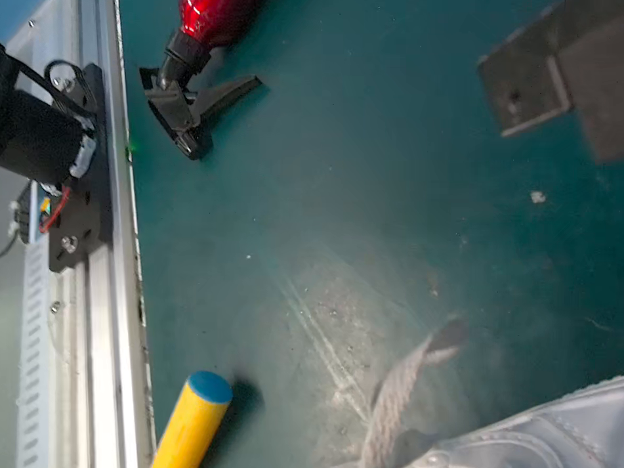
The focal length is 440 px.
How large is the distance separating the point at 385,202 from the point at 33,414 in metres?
0.32

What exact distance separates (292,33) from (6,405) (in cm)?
36.3

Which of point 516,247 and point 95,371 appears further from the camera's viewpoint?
point 95,371

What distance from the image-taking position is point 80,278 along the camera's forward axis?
380mm

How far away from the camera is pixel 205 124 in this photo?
0.34 meters

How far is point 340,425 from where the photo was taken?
8.56 inches

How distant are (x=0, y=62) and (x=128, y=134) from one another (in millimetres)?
99

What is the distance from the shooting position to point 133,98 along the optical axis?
42.1 cm

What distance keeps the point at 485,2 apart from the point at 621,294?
165mm

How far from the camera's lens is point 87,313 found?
362 mm

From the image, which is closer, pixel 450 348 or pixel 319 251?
pixel 450 348

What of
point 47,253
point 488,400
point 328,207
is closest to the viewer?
point 488,400

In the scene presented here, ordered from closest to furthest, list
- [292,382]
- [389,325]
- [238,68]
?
[389,325]
[292,382]
[238,68]

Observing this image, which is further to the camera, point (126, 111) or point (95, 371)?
point (126, 111)

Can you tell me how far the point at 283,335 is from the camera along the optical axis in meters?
0.25

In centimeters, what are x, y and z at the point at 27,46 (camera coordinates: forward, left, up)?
(60.2, 35.9, 22.2)

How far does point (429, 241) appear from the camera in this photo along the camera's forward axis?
220 mm

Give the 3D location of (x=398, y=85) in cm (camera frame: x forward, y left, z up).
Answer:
(26.0, -5.2, 8.2)

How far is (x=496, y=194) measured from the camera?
208 millimetres

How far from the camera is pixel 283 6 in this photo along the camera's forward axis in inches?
13.42

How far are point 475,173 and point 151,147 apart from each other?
0.894 feet

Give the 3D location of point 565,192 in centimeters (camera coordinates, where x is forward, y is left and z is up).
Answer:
(19.0, -11.5, 1.7)

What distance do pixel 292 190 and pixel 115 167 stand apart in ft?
0.64
